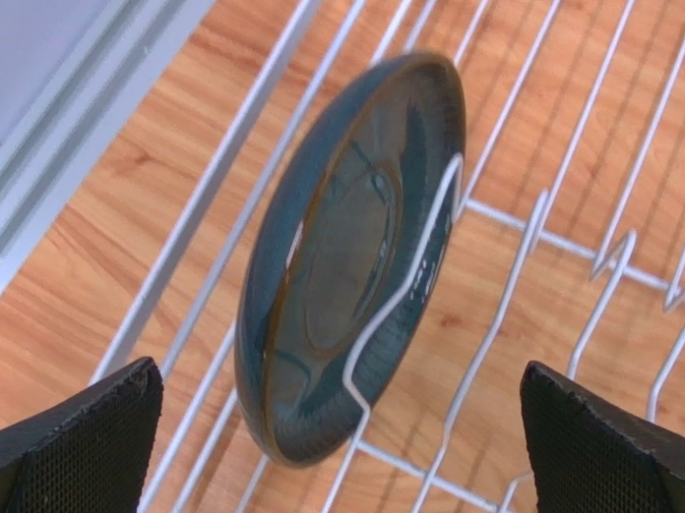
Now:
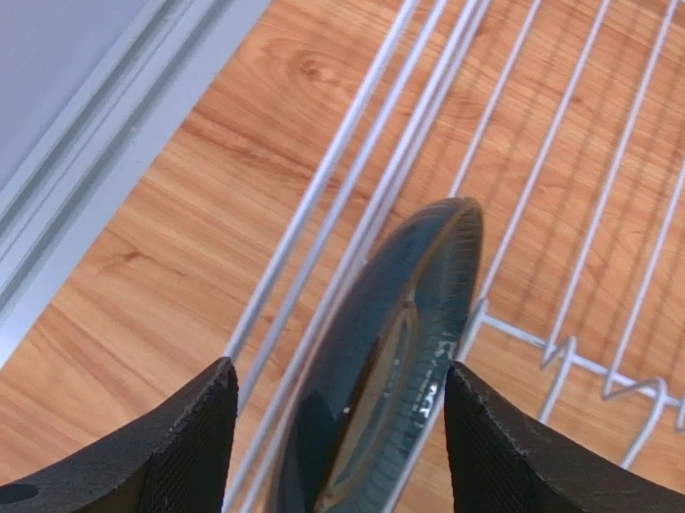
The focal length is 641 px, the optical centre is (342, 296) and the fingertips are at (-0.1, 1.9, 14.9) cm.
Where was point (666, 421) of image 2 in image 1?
[659, 310]
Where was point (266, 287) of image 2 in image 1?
[263, 184]
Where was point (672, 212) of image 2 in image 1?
[669, 111]
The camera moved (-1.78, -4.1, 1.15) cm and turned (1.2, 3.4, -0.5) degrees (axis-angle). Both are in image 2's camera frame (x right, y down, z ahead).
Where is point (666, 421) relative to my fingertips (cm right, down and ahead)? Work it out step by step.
Same point in image 1: (659, 310)
Lens distortion: small
Corrected for the turn = (659, 310) rotated by (-1.2, -3.4, 0.5) degrees = (613, 325)
Parallax in y = 325 - 421 = -96 px
Pixels from centre = 325 - 296 = 29 px
Depth = (focal length * move down - pixels from centre * move ahead) / parallax = (641 * (-4.1) - 29 * 1.15) / (-96) = (-2628.1 - 33.35) / (-96) = -2661.45 / (-96) = 27.7 cm
Right of the camera = (x - centre x) * depth / focal length = (666 - 342) * 27.7 / 641 = 14.0 cm
Down from the camera = (y - centre y) * depth / focal length = (421 - 296) * 27.7 / 641 = 5.4 cm
From the fingertips = (right, down, depth) - fingertips = (14.0, 5.4, 27.7) - (-0.1, 1.9, 14.9) = (14.1, 3.5, 12.8) cm
If I closed now, would that point be between the fingertips? no
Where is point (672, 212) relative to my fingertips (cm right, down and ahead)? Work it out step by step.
Same point in image 1: (669, 111)
Lens distortion: small
Corrected for the turn = (669, 111) rotated by (-1.2, -3.4, 0.5) degrees = (622, 133)
Parallax in y = 133 - 212 = -79 px
Pixels from centre = 133 - 296 = -163 px
Depth = (focal length * move down - pixels from centre * move ahead) / parallax = (641 * (-4.1) - (-163) * 1.15) / (-79) = (-2628.1 - (-187.45)) / (-79) = -2440.65 / (-79) = 30.9 cm
Right of the camera: about 16.1 cm
Down from the camera: about -4.1 cm
From the fingertips = (right, down, depth) - fingertips = (16.1, -4.1, 30.9) - (-0.1, 1.9, 14.9) = (16.2, -6.0, 16.0) cm
If I closed now, would that point be between the fingertips? no
